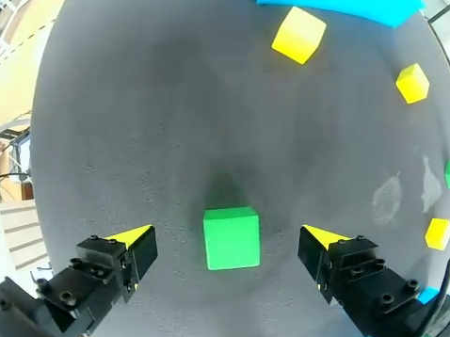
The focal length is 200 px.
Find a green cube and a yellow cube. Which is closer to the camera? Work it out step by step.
Green cube: at (232, 231), depth ≈ 9.5 cm
Yellow cube: at (298, 38), depth ≈ 11.7 cm
Depths: 9.5 < 11.7
Answer: green cube
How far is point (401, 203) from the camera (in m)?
0.135
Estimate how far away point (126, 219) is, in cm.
12.1
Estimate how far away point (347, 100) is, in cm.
13.8
